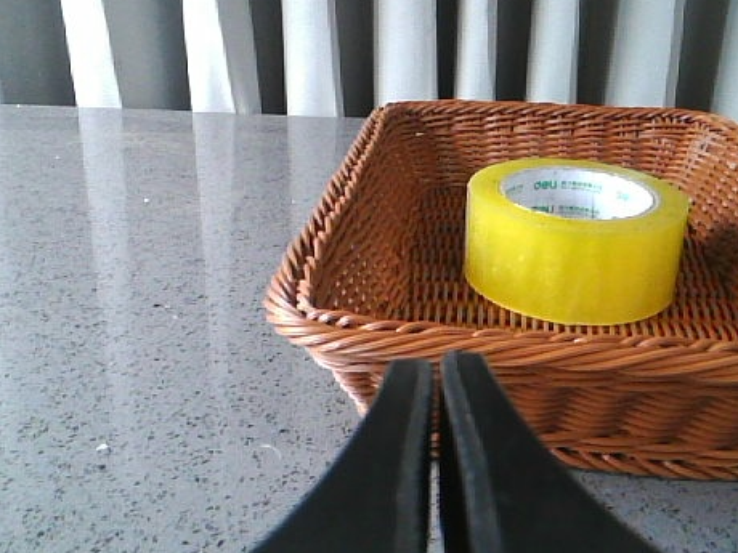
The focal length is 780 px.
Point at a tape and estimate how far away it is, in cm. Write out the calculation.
Location: (575, 241)
Edge pixels: (468, 224), (680, 259)
Size in the image = √((680 - 468)² + (259 - 224)²) = 215 px
Actual size ≈ 10.5 cm
Depth = focal length × actual size / size in the image = 780 × 10.5 / 215 = 38.1 cm
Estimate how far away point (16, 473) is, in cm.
29.0
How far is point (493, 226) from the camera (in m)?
0.382
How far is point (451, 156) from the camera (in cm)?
55.2
